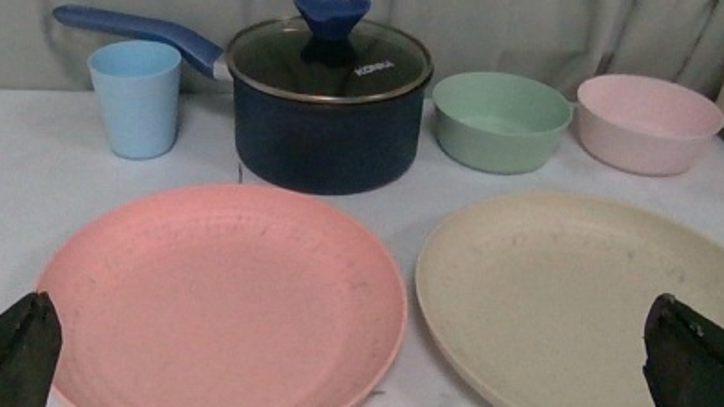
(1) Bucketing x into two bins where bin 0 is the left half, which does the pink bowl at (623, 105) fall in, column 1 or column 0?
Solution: Column 1
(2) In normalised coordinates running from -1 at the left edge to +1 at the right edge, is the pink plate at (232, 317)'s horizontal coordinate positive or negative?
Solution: Negative
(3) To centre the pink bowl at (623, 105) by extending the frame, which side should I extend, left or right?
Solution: Right
